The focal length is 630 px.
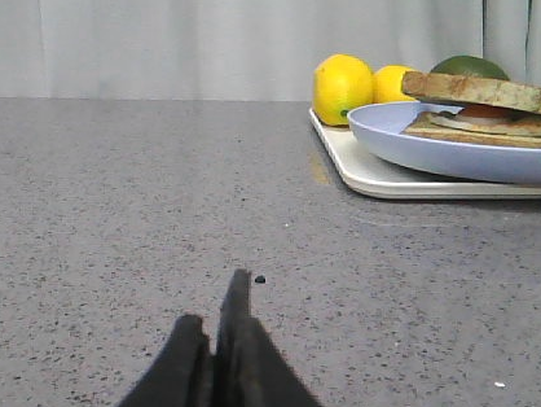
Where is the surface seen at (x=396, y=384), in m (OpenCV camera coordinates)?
(0.052, 0.074, 0.265)

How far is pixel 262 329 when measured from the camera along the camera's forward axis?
4.51 inches

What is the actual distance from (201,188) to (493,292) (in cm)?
22.7

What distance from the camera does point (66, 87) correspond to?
2.511 feet

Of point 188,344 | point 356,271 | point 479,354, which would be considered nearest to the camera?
point 188,344

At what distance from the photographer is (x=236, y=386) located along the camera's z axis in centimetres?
9.7

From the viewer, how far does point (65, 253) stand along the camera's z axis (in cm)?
36.9

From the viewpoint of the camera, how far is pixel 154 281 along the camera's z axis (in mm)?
340

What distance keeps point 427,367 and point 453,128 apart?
289 millimetres

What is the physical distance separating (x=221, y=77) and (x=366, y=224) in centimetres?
41.2

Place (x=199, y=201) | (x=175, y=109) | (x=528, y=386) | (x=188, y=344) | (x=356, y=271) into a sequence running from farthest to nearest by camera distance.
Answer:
(x=175, y=109)
(x=199, y=201)
(x=356, y=271)
(x=528, y=386)
(x=188, y=344)

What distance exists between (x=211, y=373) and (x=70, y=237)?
0.298 meters

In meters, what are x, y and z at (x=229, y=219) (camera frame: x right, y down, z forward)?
(-0.027, 0.011, 0.426)

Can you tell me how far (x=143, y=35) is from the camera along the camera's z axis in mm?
751

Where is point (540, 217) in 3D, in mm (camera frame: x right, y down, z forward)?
(182, 9, 447)

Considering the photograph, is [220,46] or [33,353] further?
[220,46]

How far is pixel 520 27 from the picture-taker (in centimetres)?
77.7

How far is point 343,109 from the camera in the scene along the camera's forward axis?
63.1cm

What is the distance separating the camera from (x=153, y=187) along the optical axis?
0.482m

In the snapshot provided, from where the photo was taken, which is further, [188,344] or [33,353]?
[33,353]

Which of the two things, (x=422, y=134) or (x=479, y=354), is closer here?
(x=479, y=354)

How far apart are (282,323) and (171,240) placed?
0.378ft

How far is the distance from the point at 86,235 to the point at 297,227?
0.136m
